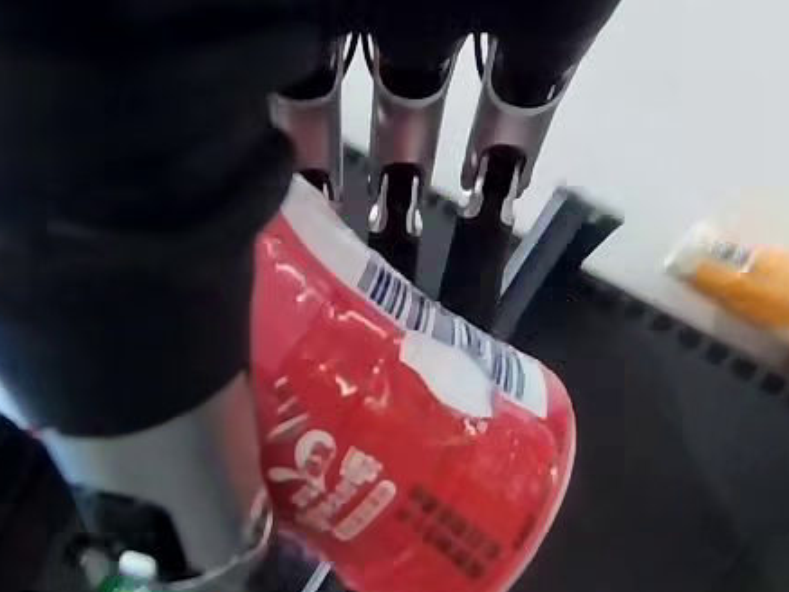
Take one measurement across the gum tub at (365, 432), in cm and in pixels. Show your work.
Actual span ~ 5.1 cm
Endpoints: (288, 535), (454, 317)
Span in the image = sqrt((454 - 288)**2 + (535 - 317)**2) = 274 px
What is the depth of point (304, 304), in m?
0.091
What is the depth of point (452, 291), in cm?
15.4
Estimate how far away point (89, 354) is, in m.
0.061
